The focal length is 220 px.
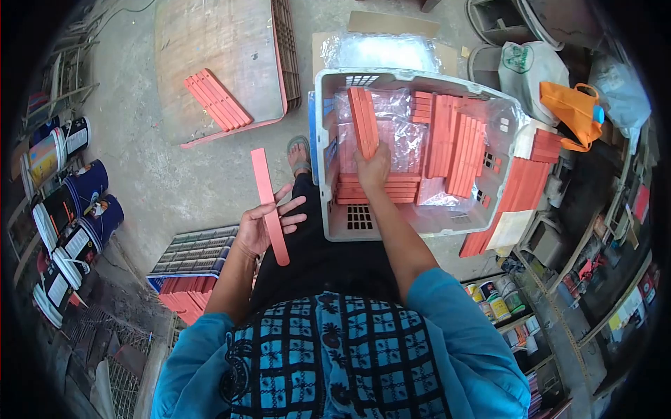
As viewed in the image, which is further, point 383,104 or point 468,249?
point 468,249

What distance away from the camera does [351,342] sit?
7.52 inches

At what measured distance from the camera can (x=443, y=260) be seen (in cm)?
131.8

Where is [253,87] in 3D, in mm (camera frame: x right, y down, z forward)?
(-230, -344, 474)

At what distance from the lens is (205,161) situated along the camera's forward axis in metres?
0.883

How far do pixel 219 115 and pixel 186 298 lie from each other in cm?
81.3

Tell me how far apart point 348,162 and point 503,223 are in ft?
2.355

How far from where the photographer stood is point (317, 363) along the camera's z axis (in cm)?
14.8

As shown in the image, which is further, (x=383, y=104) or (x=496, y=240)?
(x=496, y=240)

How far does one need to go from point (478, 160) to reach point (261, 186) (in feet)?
1.785

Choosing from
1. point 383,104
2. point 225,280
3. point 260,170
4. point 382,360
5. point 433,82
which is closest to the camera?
point 382,360

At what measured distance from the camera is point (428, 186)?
1.883ft

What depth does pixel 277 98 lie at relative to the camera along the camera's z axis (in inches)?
19.74

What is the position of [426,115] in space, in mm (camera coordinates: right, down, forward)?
(221, -249, 464)

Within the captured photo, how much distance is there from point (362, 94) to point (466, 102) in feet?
0.905

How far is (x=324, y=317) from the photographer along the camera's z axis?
0.214m

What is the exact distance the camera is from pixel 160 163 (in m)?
0.831

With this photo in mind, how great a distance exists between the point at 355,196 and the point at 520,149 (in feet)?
2.039

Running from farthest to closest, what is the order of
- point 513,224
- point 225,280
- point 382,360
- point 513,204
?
point 513,224, point 513,204, point 225,280, point 382,360

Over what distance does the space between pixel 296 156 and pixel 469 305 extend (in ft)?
2.701

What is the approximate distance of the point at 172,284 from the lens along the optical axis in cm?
80.4

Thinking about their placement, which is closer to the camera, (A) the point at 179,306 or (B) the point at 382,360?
(B) the point at 382,360

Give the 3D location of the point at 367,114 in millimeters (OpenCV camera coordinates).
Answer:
(63, -217, 428)
